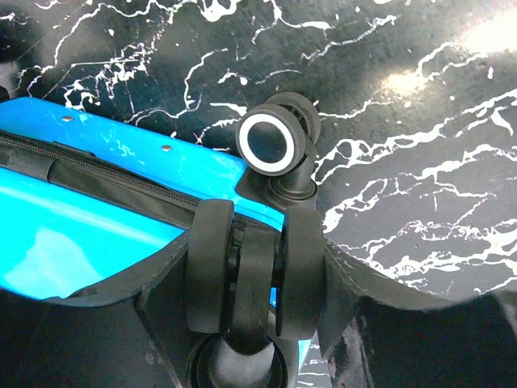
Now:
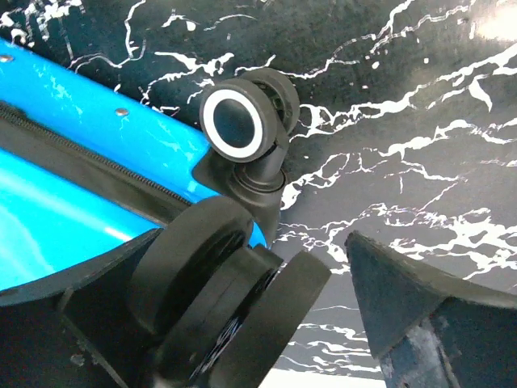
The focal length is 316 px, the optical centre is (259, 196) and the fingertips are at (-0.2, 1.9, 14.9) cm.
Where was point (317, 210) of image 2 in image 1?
[358, 231]
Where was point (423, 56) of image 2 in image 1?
[449, 95]
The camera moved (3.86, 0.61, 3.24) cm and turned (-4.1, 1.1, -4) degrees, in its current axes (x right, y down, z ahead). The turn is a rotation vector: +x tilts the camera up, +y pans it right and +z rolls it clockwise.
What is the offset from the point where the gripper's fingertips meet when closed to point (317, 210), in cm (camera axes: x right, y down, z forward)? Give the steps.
In image 1: (358, 231)
Lens distortion: small
Corrected for the turn = (358, 231) rotated by (4.1, -1.1, 4) degrees = (349, 215)
Shift in x = 349 - 317 = 32 px
Pixels from centre = 349 - 259 = 90 px
Depth = (focal length * move right - pixels from centre * move ahead) / shift = (316 * 3.86 - 90 * 3.24) / 32 = (1219.76 - 291.6) / 32 = 928.16 / 32 = 29.0 cm
Right of the camera = (x - centre x) * depth / focal length = (317 - 259) * 29.0 / 316 = 5.3 cm
Down from the camera = (y - centre y) * depth / focal length = (210 - 196) * 29.0 / 316 = 1.3 cm
Offset = (right, down, depth) - fingertips = (5.3, 1.3, 29.0) - (-0.2, 1.9, 14.9) = (5.5, -0.6, 14.1) cm
Is that point where the fingertips would close? no
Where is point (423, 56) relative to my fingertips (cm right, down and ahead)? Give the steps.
In image 1: (449, 95)
Lens distortion: small
Corrected for the turn = (449, 95) rotated by (4.1, -1.1, 4) degrees = (453, 84)
Shift in x = 453 - 423 = 30 px
Pixels from centre = 453 - 259 = 194 px
Depth = (focal length * move right - pixels from centre * move ahead) / shift = (316 * 3.86 - 194 * 3.24) / 30 = (1219.76 - 628.56) / 30 = 591.2 / 30 = 19.7 cm
Right of the camera: about 10.4 cm
Down from the camera: about -8.8 cm
Offset = (right, down, depth) - fingertips = (10.4, -8.8, 19.7) - (-0.2, 1.9, 14.9) = (10.6, -10.7, 4.8) cm
Is that point where the fingertips would close? no
